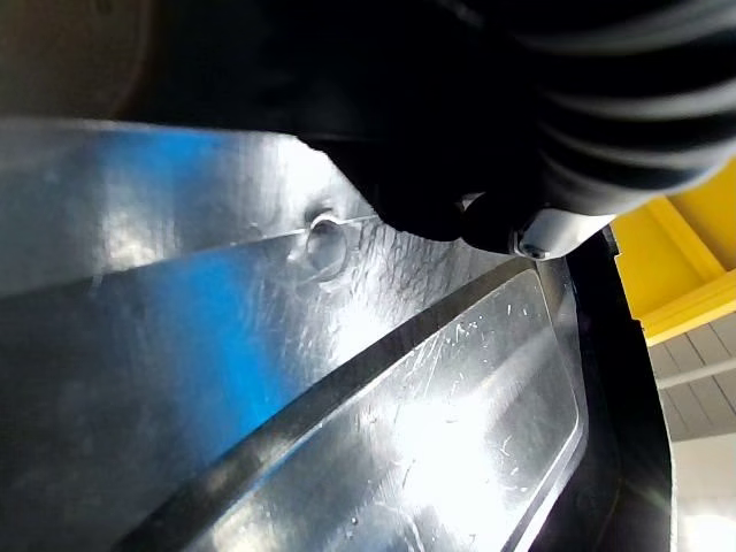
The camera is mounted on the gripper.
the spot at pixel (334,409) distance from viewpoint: 0.066 metres
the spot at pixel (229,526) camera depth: 0.054 metres
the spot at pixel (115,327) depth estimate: 0.046 metres
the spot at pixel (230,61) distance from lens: 0.055 metres
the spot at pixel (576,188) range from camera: 0.060 metres
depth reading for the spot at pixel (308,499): 0.060 metres
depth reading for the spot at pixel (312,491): 0.061 metres
